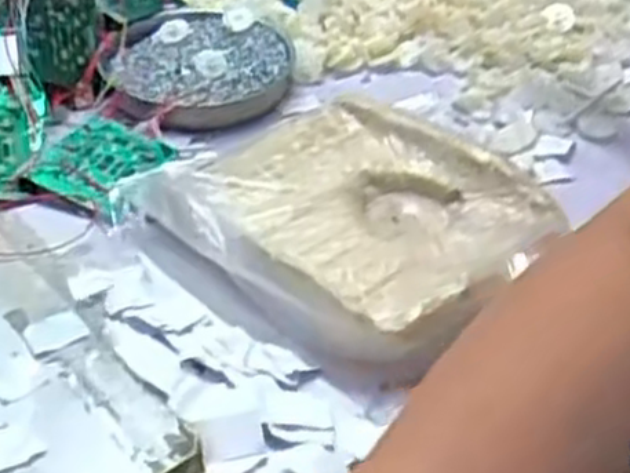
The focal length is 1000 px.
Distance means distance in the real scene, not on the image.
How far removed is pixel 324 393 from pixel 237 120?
0.803ft

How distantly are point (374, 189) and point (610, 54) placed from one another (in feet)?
0.826

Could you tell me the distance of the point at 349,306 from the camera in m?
0.495

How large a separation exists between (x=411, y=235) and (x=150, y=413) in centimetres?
18.1

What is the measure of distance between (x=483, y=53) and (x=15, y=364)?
416mm

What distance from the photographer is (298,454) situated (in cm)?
44.7

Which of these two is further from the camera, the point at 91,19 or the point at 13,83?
the point at 91,19

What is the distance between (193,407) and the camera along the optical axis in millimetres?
455

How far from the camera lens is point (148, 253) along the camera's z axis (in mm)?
536

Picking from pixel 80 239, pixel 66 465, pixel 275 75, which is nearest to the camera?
pixel 66 465

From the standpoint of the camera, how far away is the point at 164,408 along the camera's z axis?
0.450m

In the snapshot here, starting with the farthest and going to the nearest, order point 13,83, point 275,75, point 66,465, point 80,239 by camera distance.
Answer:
point 275,75 → point 13,83 → point 80,239 → point 66,465

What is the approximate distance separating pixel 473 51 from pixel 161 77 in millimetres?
224

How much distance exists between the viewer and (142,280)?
526mm

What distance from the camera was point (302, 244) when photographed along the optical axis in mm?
529

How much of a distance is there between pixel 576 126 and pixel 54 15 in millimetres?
358

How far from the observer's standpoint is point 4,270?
522mm

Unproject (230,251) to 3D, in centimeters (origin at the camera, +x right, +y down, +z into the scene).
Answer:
(-4.3, 0.8, 51.2)

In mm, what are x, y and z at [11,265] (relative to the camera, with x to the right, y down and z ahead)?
(-163, 16, 526)

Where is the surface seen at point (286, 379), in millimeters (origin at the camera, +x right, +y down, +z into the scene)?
(-14, 69, 483)

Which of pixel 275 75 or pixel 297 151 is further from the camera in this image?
pixel 275 75

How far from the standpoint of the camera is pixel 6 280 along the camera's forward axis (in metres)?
0.514

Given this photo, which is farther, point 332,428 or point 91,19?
point 91,19
